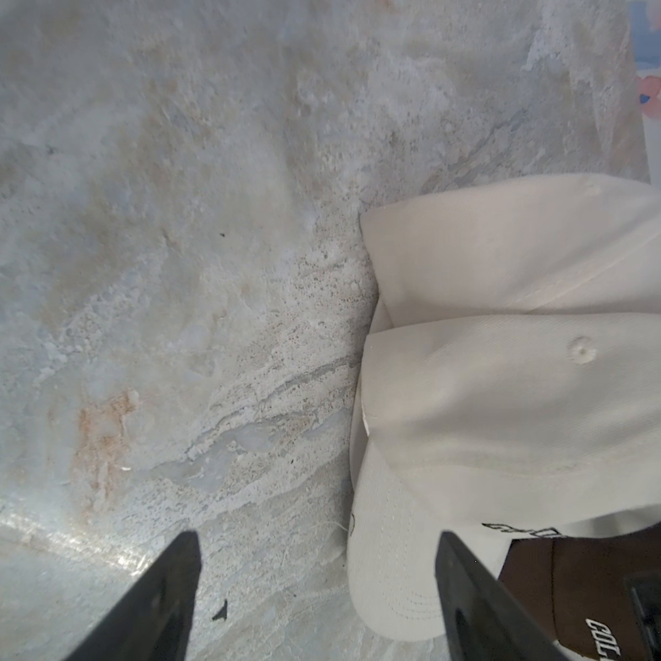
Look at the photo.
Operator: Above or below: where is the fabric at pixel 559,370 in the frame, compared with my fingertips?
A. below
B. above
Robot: B.
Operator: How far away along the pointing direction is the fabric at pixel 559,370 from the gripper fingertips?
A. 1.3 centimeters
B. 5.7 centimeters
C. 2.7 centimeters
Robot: B.
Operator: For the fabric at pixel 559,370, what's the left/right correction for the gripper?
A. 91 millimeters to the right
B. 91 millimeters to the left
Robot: A.
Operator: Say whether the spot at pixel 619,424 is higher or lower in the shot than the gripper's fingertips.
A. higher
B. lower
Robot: A.
